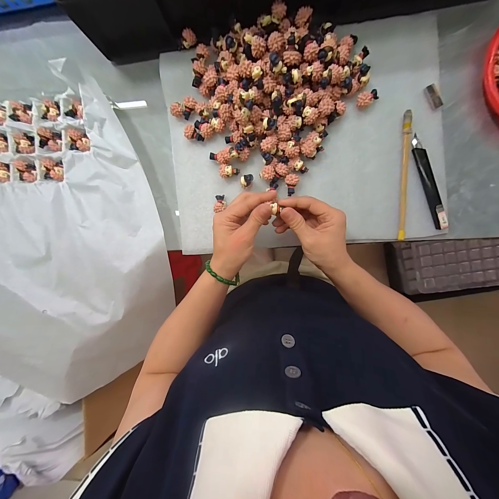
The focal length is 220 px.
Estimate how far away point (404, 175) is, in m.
0.316
